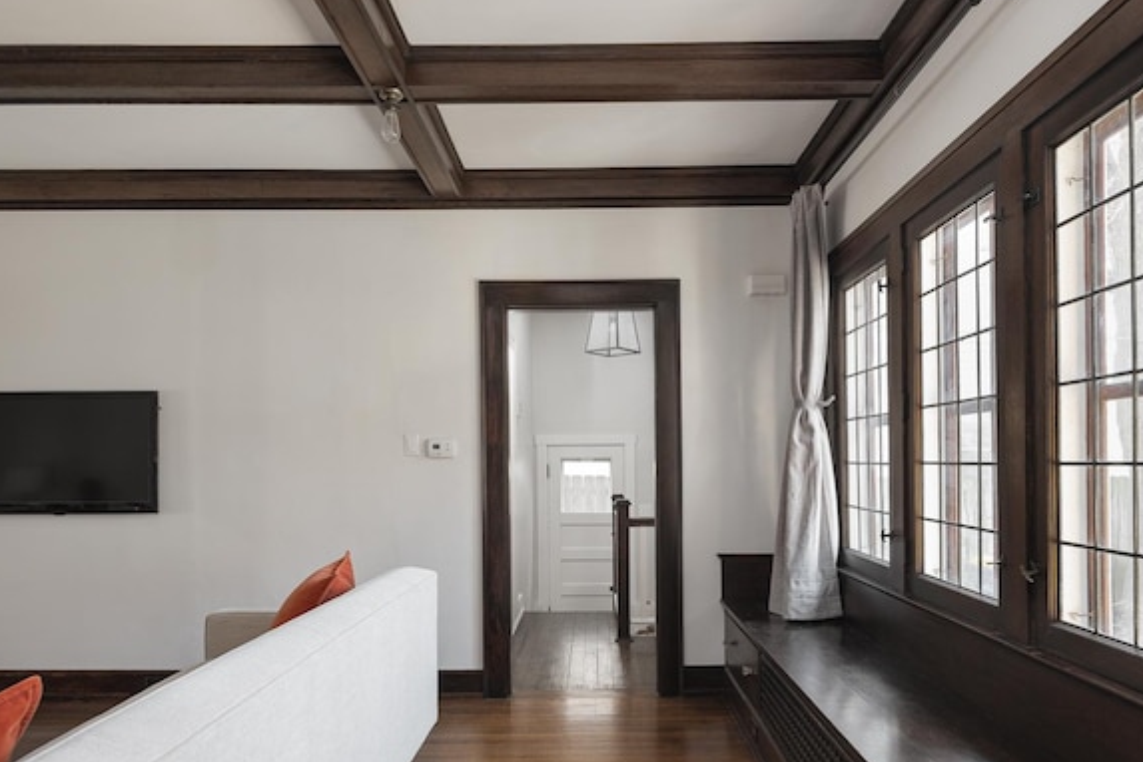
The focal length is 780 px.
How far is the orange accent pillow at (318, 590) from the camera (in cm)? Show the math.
Edge pixels: (271, 625), (355, 573)
Physical size ~ 30.4 cm
Size in pixels = sqrt((355 - 271)**2 + (625 - 573)**2) = 99 px
Depth = focal length * physical size / size in pixels = 780 * 30.4 / 99 = 239.5 cm
